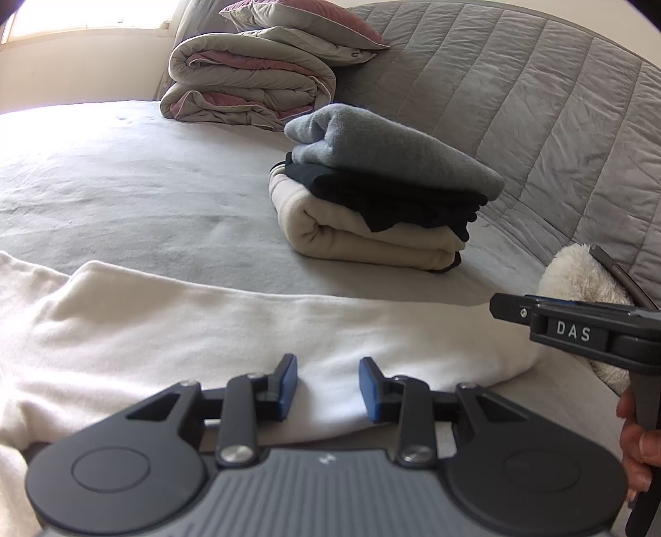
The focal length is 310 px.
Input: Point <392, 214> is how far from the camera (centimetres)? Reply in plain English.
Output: Along the camera's viewing axis, point <392, 214> is 24.4 centimetres out.
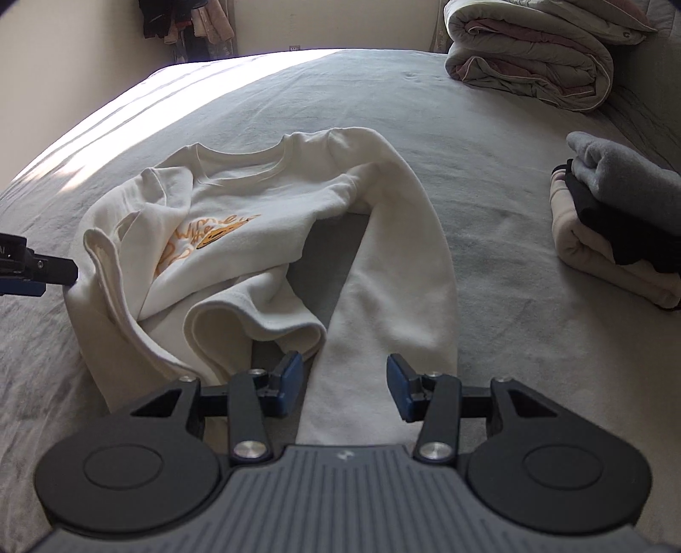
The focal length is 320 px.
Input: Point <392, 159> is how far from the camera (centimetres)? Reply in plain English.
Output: Along the camera's viewing axis, point <392, 159> is 28.3 centimetres out.
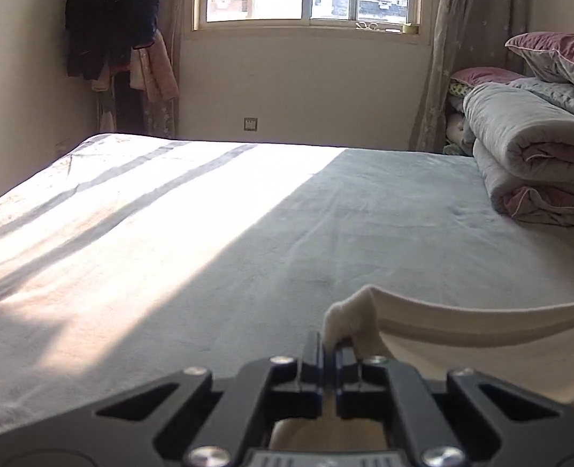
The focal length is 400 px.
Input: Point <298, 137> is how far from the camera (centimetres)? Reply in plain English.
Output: Along the camera's viewing axis, point <298, 137> is 244.1 centimetres out.
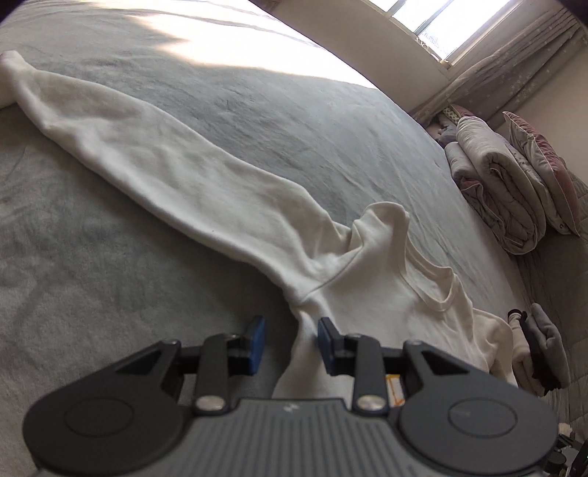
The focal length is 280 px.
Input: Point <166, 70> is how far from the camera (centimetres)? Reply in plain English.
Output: Along the camera's viewing axis, point <166, 70> is 25.6 centimetres out.
